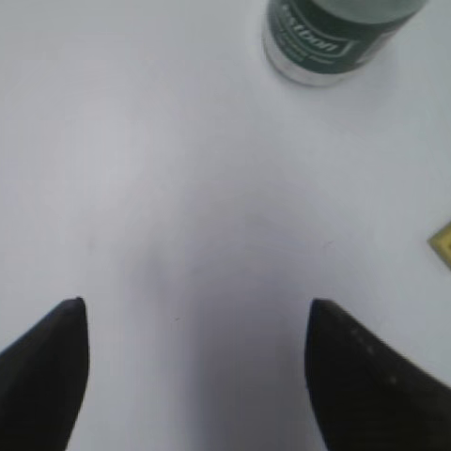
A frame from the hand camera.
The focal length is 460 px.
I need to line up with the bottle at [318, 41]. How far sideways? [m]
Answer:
To line the gripper up with the bottle at [318, 41], it needs to move 0.051 meters right.
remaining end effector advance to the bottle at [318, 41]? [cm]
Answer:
The forward distance from the fingertips along the approach axis to the bottle at [318, 41] is 9.8 centimeters.
